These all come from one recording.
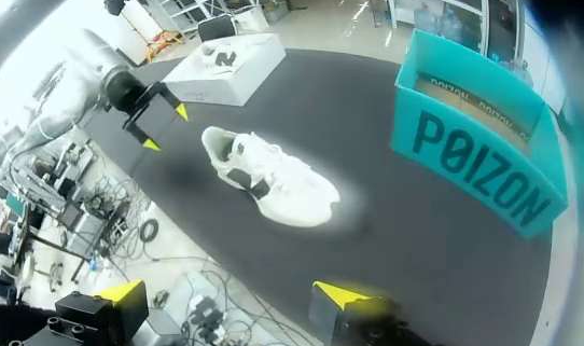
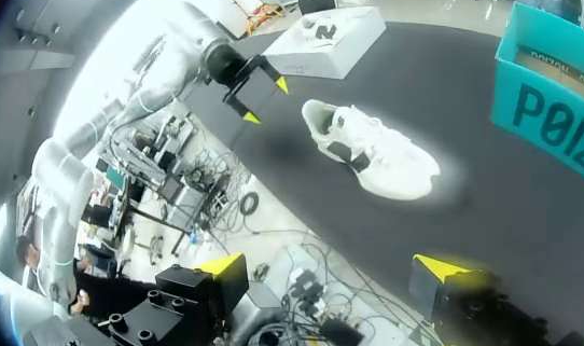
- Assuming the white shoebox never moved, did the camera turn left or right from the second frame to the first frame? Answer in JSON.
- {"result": "right"}
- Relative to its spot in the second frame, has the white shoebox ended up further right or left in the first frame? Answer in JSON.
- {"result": "left"}
